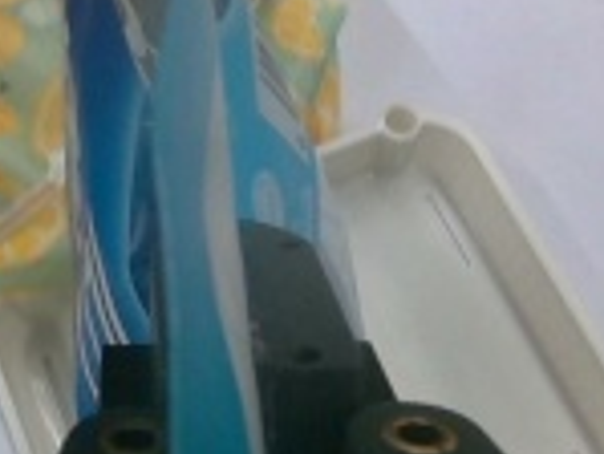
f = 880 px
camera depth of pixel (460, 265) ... 378 millimeters.
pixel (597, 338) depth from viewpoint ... 335 millimeters.
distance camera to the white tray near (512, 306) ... 371 millimeters.
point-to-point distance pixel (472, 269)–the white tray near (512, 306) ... 21 millimeters.
